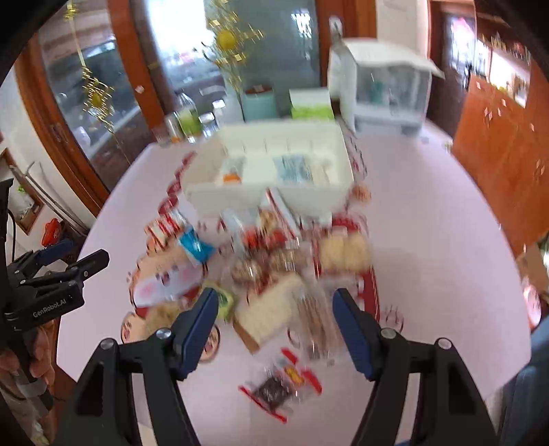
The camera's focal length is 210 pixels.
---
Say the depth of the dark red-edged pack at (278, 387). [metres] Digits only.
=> 0.204
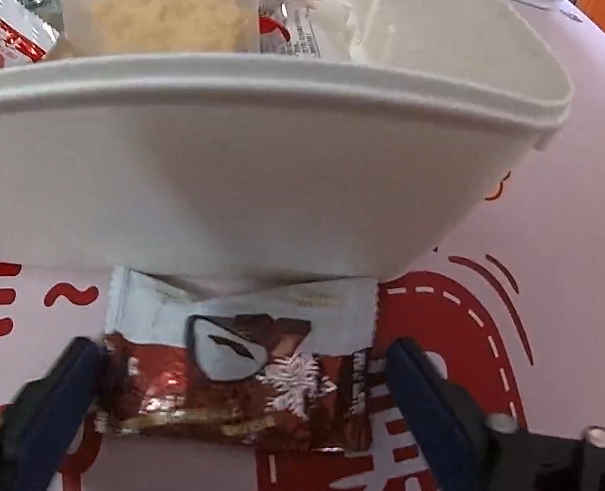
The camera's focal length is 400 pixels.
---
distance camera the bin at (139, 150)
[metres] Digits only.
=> 0.064
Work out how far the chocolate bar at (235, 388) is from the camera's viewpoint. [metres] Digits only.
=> 0.098
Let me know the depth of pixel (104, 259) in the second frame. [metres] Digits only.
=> 0.109
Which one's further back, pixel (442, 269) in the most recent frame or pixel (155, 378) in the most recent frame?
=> pixel (442, 269) in the most recent frame
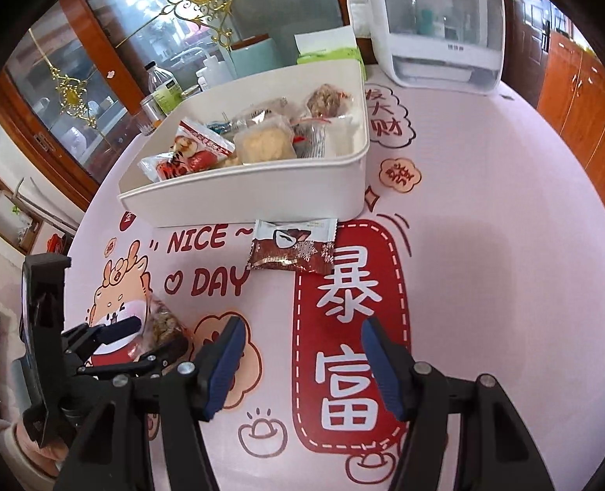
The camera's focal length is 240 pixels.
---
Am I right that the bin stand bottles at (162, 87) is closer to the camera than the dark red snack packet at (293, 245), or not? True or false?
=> false
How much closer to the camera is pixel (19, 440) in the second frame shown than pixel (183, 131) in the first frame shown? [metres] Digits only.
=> 0.554
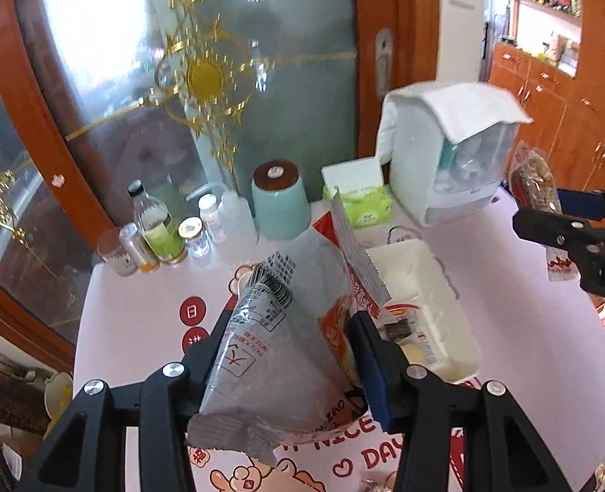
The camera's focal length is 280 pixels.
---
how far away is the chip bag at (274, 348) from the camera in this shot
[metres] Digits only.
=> 0.081
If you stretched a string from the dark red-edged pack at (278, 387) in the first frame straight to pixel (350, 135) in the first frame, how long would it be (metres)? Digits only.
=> 0.625
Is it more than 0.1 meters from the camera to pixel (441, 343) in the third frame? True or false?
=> true
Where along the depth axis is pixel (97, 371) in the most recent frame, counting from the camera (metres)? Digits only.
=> 0.394
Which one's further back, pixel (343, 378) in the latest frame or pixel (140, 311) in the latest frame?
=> pixel (140, 311) in the latest frame
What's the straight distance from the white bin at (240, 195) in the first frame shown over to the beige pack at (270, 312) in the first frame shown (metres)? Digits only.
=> 0.194
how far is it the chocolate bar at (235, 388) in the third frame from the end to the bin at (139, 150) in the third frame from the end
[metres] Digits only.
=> 0.065
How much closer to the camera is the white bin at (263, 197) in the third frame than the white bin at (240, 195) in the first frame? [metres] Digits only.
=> 0.144
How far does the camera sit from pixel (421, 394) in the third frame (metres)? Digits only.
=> 0.061
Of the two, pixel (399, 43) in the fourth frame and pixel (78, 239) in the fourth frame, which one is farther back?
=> pixel (78, 239) in the fourth frame
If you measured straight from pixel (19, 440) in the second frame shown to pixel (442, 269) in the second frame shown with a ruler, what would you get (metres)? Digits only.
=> 0.141
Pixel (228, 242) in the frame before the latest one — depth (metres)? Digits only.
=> 0.251
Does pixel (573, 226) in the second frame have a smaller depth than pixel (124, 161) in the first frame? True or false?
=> true
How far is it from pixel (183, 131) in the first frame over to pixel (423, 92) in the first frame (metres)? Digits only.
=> 0.771
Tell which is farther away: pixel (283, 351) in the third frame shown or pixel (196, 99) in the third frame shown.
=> pixel (196, 99) in the third frame shown
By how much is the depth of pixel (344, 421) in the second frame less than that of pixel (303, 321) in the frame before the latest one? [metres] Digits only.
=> 0.085
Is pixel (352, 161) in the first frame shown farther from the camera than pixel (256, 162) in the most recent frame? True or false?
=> false
